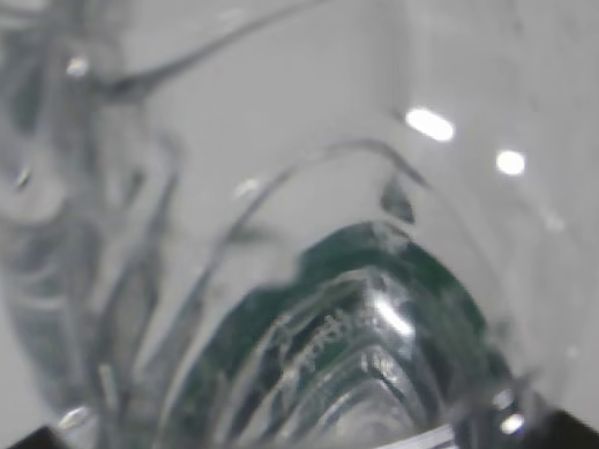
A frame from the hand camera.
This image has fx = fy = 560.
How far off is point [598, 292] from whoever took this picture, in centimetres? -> 37.1 cm
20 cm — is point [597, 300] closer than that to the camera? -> No
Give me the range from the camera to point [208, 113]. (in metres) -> 0.321 m
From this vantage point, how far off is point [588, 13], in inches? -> 14.5 in
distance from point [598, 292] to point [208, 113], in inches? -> 10.8 in
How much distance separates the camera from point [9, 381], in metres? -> 0.323 m
